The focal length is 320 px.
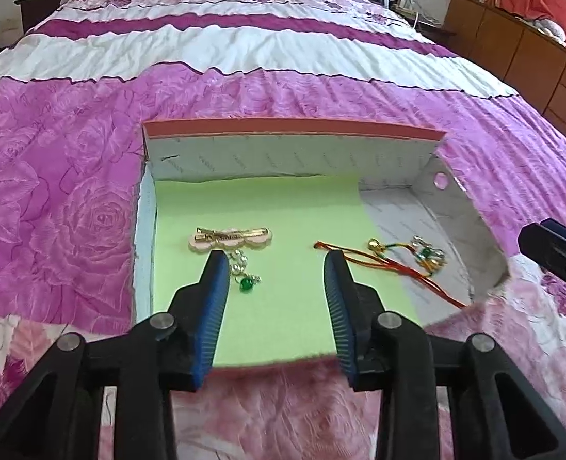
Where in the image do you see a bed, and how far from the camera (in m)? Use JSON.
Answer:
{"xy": [227, 60], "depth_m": 0.486}

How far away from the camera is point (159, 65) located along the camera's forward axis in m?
0.416

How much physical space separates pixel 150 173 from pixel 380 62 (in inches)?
24.75

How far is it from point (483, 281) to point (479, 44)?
2113 millimetres

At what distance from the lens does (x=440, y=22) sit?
1.797 m

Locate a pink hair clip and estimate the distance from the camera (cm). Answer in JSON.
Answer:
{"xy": [231, 240], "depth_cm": 24.8}

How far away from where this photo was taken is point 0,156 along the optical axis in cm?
24.4

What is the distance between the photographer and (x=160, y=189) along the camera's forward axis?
0.834 feet

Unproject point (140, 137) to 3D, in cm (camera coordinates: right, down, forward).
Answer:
(-15.6, -9.8, 31.0)

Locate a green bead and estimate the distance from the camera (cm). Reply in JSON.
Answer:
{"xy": [247, 280], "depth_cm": 23.0}

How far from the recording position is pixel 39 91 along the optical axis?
1.157ft

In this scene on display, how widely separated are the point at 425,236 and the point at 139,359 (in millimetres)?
286

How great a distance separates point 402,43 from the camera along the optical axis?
84.8 cm

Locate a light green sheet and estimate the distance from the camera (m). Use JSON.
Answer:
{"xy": [273, 225], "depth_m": 0.270}

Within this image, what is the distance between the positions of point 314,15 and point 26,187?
0.987 metres

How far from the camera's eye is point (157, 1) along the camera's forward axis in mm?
842

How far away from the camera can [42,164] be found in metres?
0.244

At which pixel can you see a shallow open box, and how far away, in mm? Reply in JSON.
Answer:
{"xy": [294, 158], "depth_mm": 267}

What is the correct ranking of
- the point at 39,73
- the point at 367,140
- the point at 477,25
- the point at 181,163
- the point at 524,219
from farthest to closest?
1. the point at 477,25
2. the point at 39,73
3. the point at 524,219
4. the point at 367,140
5. the point at 181,163

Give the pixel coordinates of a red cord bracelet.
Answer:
(404, 269)

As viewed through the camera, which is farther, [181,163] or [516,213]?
[516,213]

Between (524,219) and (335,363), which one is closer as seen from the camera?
(335,363)

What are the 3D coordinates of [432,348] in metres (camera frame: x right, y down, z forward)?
(0.038, 0.031, 0.071)
